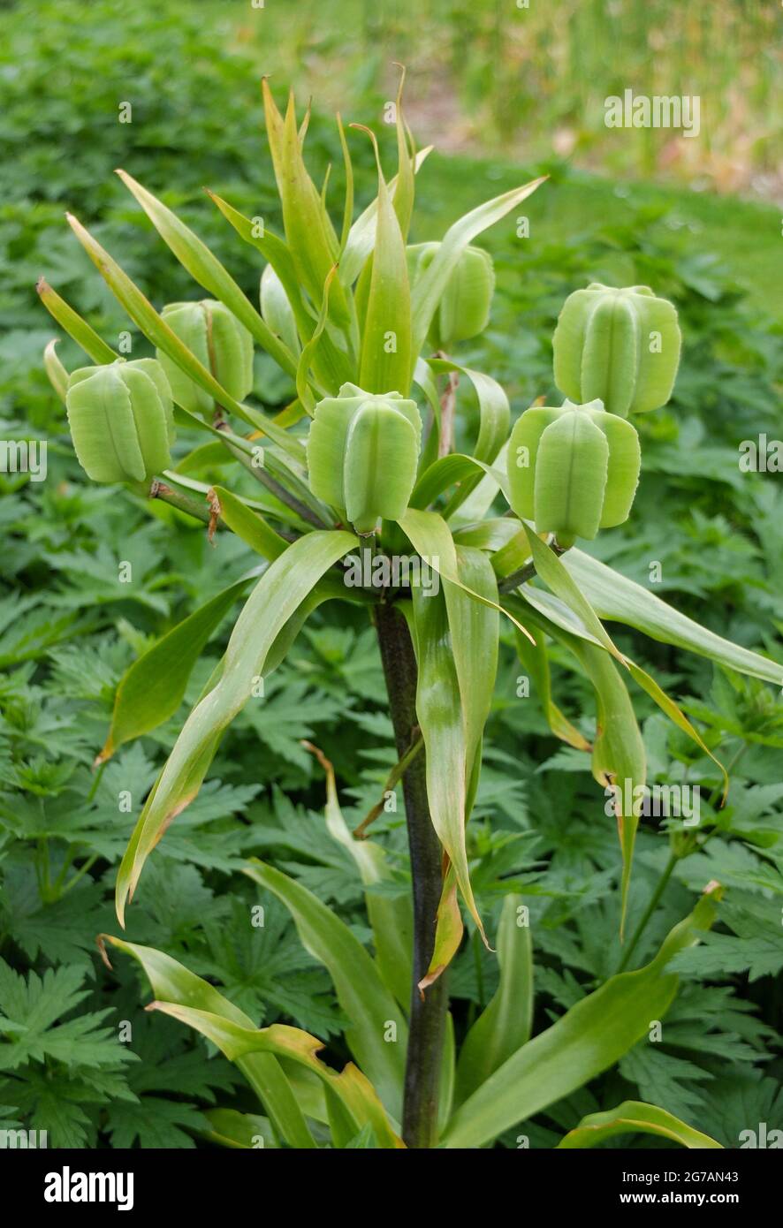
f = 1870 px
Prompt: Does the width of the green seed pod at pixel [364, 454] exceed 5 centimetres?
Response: no

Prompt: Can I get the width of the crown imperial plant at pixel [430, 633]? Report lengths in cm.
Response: 19.2 centimetres

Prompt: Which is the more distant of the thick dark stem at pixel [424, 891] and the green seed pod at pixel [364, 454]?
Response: the thick dark stem

